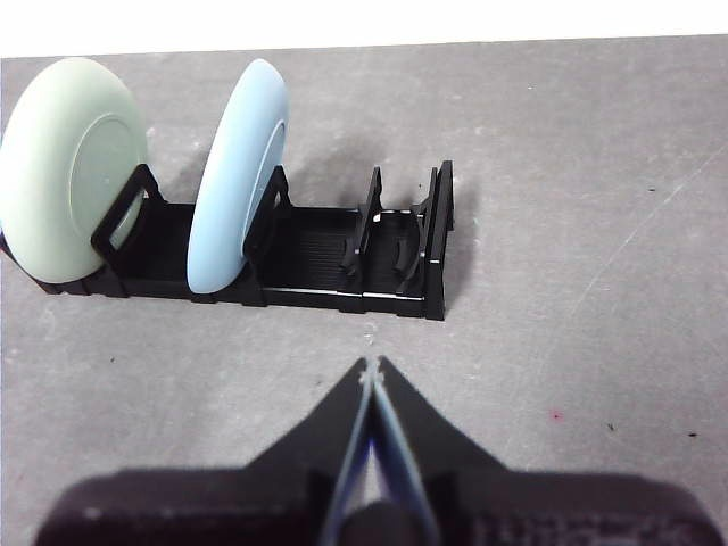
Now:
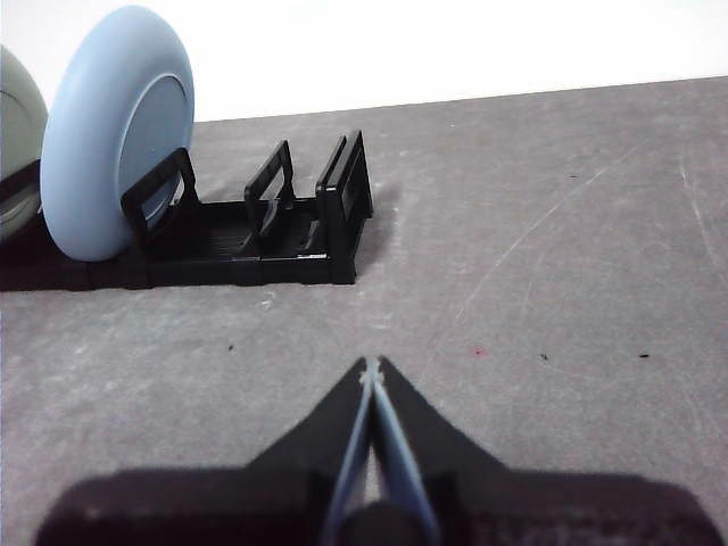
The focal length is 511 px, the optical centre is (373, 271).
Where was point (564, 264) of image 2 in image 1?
[635, 317]
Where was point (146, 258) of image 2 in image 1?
[261, 286]
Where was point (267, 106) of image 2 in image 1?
[328, 35]
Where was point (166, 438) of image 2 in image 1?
hidden
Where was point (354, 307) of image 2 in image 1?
[446, 351]
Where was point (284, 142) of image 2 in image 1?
[377, 167]
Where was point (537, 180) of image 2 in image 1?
[616, 192]
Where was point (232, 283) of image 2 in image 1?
[336, 309]
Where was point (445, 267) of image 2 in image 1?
[526, 309]
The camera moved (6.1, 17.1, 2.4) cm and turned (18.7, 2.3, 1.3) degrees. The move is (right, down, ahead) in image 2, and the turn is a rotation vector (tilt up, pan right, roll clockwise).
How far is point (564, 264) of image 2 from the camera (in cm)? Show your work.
Match in image 1: (635, 317)
Lens distortion: small
With the camera's turn undone = (635, 317) rotated by (-18.7, -2.3, -1.3) degrees = (633, 487)
Disparity in y = 487 − 264 = 223 px
Pixels from centre = 487 − 271 = 216 px
Depth = (focal length × move down − pixels from centre × move ahead) / disparity = (511 × 17.1 − 216 × 2.4) / 223 = (8738.1 − 518.4) / 223 = 8219.7 / 223 = 36.9 cm
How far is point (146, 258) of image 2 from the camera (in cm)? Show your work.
Match in image 1: (261, 286)
Lens distortion: small
With the camera's turn undone = (261, 286) rotated by (-18.7, -2.3, -1.3) degrees = (233, 465)
Disparity in y = 465 − 258 = 207 px
Pixels from centre = 465 − 271 = 194 px
Depth = (focal length × move down − pixels from centre × move ahead) / disparity = (511 × 17.1 − 194 × 2.4) / 207 = (8738.1 − 465.6) / 207 = 8272.5 / 207 = 40.0 cm
